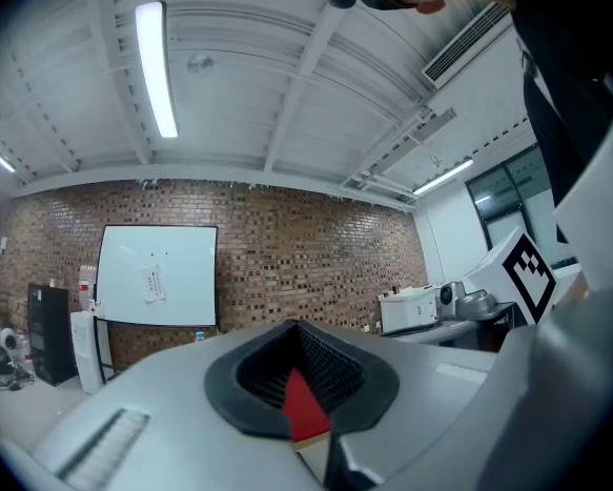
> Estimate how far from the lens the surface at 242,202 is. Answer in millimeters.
I'd estimate 1879 mm.
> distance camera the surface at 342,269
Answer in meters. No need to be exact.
The camera is 2.22 m from the surface at 342,269.
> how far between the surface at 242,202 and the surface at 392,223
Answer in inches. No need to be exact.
They're about 113 in apart.
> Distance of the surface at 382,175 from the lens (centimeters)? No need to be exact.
The camera is 252 cm from the surface at 382,175.
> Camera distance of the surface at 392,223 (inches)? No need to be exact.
The camera is 121 in from the surface at 392,223.
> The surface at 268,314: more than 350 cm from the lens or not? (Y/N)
N
